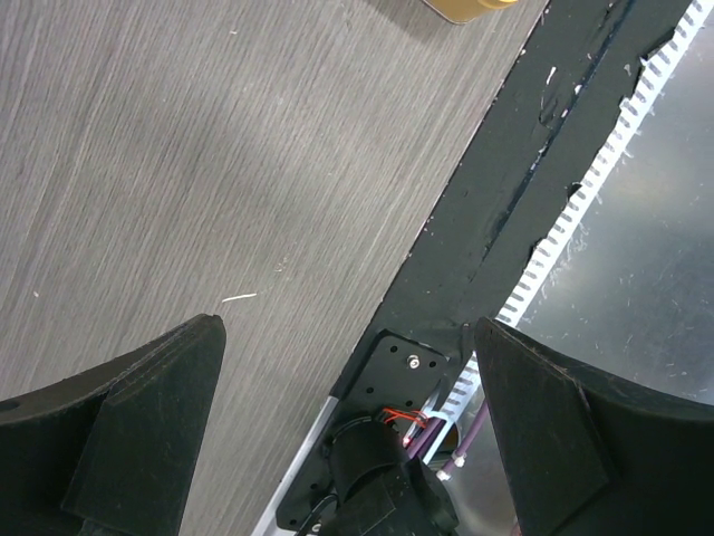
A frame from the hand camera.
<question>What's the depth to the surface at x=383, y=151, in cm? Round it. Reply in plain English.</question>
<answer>From where the picture was taken, the surface at x=383, y=151 is about 31 cm away.</answer>
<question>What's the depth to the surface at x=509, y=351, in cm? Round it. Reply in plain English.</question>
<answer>From where the picture was taken, the surface at x=509, y=351 is about 12 cm away.</answer>
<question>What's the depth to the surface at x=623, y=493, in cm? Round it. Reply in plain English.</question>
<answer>From where the picture was taken, the surface at x=623, y=493 is about 7 cm away.</answer>
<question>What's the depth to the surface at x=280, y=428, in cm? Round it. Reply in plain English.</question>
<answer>From where the picture was taken, the surface at x=280, y=428 is about 36 cm away.</answer>
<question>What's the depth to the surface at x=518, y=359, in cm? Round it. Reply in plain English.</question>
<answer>From where the picture was taken, the surface at x=518, y=359 is about 11 cm away.</answer>
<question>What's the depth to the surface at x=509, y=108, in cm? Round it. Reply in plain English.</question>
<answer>From where the picture was taken, the surface at x=509, y=108 is about 32 cm away.</answer>
